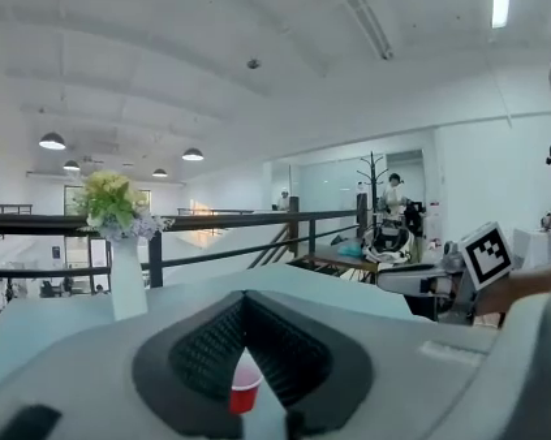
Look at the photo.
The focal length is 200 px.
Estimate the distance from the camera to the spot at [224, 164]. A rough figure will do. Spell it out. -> Five hundred twenty-five centimetres
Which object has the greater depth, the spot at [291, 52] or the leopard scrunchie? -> Leopard scrunchie not visible
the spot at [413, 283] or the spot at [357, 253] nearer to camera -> The spot at [413, 283]
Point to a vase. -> [128, 281]
